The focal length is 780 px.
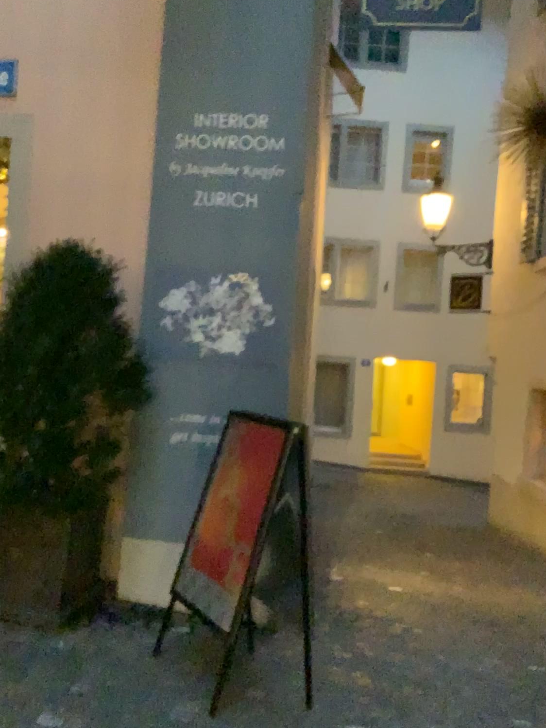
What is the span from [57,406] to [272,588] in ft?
4.10

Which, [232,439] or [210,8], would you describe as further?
[210,8]

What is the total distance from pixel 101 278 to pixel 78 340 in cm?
32

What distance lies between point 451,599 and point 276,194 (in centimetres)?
278

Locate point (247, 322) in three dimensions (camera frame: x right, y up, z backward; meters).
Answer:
(-0.14, 0.22, -4.16)

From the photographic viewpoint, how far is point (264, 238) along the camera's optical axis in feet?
13.7

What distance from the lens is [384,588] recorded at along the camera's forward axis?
5.01m

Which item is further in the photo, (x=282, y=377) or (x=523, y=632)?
(x=523, y=632)

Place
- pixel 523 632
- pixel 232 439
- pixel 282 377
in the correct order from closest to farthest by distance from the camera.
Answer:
pixel 232 439, pixel 282 377, pixel 523 632

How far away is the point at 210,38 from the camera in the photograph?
423 cm

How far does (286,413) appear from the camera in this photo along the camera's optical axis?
409 centimetres

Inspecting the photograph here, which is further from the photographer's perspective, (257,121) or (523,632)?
(523,632)

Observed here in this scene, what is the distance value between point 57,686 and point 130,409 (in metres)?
1.42

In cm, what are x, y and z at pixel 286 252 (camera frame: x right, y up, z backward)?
(7, 59, -414)

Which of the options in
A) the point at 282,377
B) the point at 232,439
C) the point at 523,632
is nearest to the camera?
the point at 232,439

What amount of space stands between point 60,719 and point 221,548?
2.86 ft

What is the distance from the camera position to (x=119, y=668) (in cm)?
318

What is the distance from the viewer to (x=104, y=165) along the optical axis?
4.40 meters

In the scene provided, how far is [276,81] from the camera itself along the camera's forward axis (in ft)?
13.7

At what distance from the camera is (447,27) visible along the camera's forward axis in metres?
4.65

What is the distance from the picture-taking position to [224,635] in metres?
3.12

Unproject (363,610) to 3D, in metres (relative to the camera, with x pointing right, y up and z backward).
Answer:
(0.53, -1.45, -4.60)

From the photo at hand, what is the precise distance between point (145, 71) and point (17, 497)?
2.47 metres
